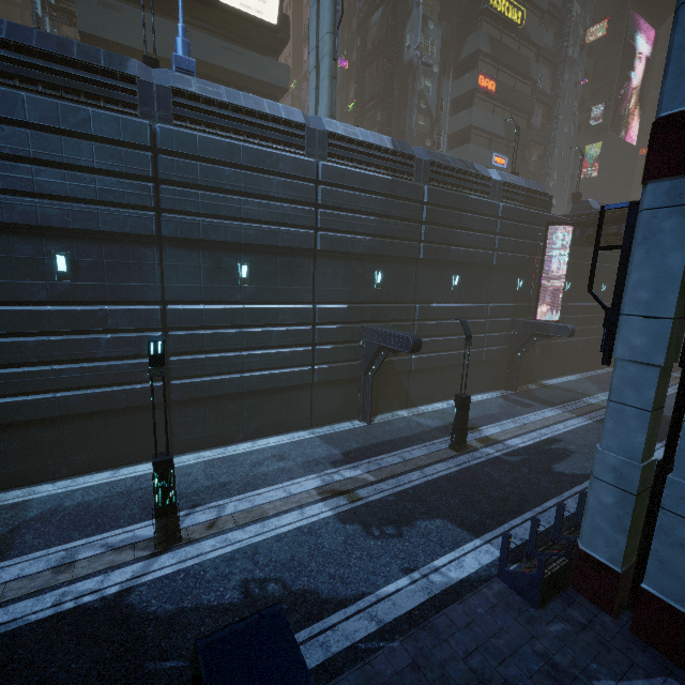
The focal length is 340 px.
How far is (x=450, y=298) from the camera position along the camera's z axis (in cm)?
1980

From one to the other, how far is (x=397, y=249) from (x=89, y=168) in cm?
1241

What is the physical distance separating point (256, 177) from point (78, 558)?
12997mm

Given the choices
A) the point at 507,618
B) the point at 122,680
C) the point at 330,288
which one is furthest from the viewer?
the point at 330,288

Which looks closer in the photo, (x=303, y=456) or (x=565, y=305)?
(x=303, y=456)

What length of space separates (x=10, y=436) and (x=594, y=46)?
6941 centimetres

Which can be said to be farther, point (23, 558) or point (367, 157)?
point (367, 157)

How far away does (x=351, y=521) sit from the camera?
10.2m

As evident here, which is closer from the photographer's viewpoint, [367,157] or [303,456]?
[303,456]

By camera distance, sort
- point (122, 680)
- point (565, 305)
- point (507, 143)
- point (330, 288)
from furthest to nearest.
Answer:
point (507, 143) → point (565, 305) → point (330, 288) → point (122, 680)

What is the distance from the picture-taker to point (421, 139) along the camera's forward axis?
30016 millimetres

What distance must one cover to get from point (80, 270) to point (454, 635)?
558 inches

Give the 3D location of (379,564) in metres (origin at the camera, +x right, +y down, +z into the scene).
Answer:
(0.94, 5.64, 8.70)

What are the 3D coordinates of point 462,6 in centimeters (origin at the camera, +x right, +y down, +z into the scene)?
(1079, -3008, 3070)

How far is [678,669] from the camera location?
6539 mm

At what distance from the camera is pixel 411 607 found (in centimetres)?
759

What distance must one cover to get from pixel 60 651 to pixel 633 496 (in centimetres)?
1157

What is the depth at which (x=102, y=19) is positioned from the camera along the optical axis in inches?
735

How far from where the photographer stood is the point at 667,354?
646 centimetres

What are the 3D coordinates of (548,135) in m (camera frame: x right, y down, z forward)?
(23.10, -23.22, 38.41)

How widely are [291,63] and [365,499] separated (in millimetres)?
53936

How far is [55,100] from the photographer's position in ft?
32.7

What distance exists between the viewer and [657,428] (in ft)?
23.1
